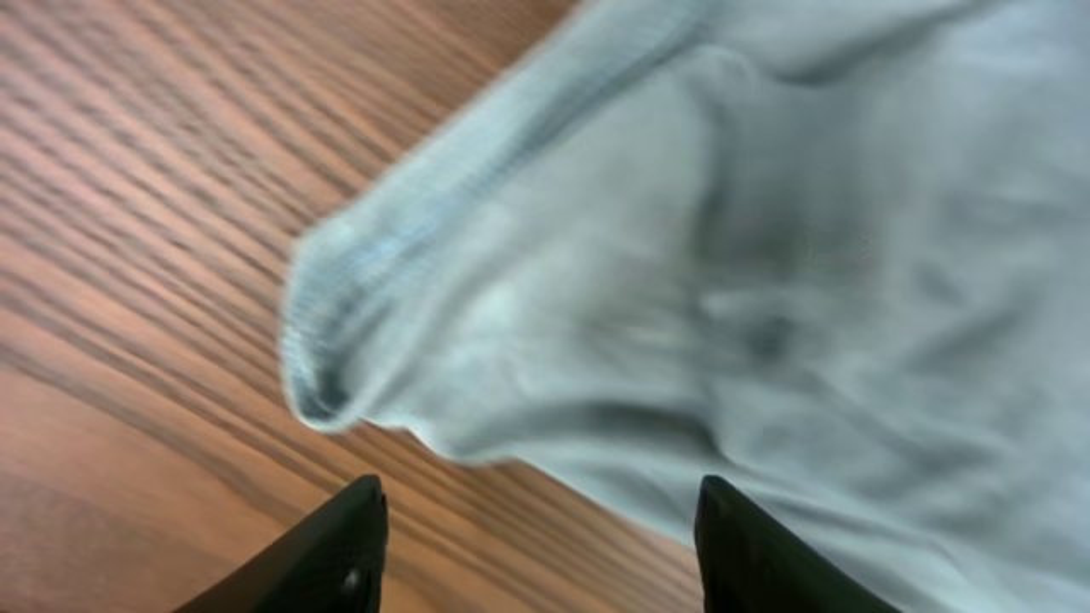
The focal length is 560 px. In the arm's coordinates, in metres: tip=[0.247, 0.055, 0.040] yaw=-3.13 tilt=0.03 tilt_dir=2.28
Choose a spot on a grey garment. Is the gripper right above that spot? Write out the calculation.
Grey garment: at (717, 263)
Going straight down, the gripper lands at: (539, 345)
Offset right in the picture: about 0.042 m
Offset up in the picture: about 0.023 m
Picture right, in the arm's axes = (cos(yaw), sin(yaw)) = (cos(-3.13), sin(-3.13)) = (-1.000, -0.012)
Picture up, in the arm's axes = (-sin(yaw), cos(yaw)) = (0.012, -1.000)
Move = offset right * picture right + offset up * picture up = 0.042 * (-1.000, -0.012) + 0.023 * (0.012, -1.000) = (-0.042, -0.024) m
Target = tip + move = (0.247, 0.055) + (-0.042, -0.024) = (0.205, 0.031) m
Distance to move = sqrt((-0.042)^2 + (-0.024)^2) = 0.048 m
Lined up (within 0.02 m)? 0.048 >= 0.02, so no
